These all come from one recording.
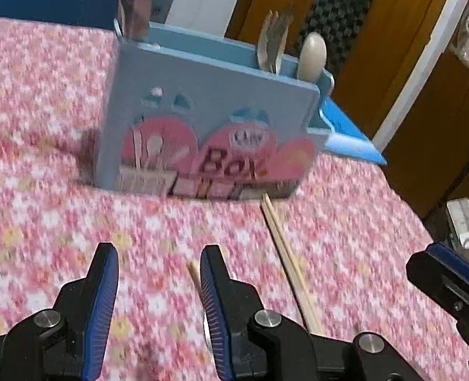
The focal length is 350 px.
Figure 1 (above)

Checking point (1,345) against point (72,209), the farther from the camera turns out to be point (72,209).
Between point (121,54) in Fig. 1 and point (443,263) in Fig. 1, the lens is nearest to point (443,263) in Fig. 1.
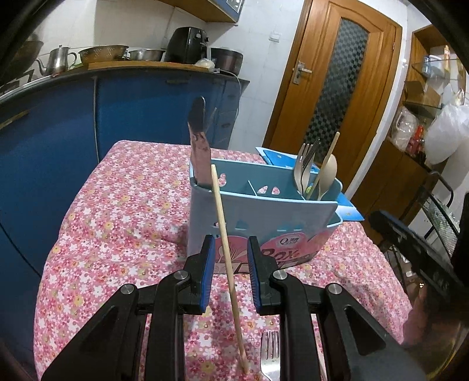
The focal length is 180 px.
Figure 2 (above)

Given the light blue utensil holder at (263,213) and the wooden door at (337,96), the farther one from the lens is the wooden door.
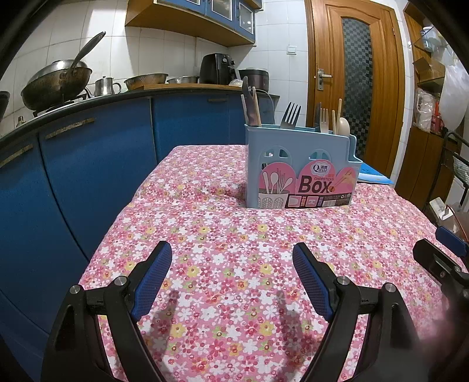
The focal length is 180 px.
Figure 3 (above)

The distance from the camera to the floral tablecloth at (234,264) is 16.7 centimetres.
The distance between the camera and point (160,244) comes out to 10.4 centimetres.
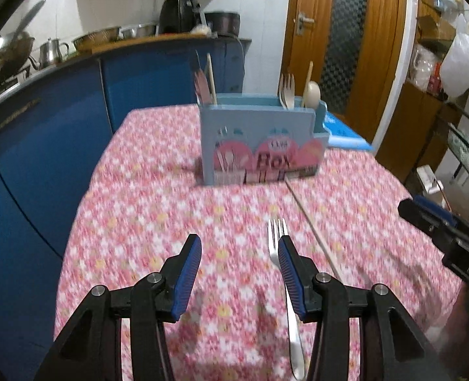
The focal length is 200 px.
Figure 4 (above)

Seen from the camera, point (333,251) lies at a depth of 20.5 centimetres.
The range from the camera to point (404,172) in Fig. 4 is 92.1 centimetres.
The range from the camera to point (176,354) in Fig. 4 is 12.1 centimetres.
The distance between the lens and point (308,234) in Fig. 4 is 22.3 centimetres.
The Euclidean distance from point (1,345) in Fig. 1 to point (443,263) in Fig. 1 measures 18.4 centimetres.
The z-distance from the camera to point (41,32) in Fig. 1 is 38.4 centimetres.
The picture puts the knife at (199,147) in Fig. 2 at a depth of 10.9 centimetres.
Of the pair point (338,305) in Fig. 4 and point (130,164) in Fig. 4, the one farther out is point (130,164) in Fig. 4.
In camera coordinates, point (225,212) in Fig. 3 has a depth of 24.2 centimetres.
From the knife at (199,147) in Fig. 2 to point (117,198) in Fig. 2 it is 20.7 centimetres.
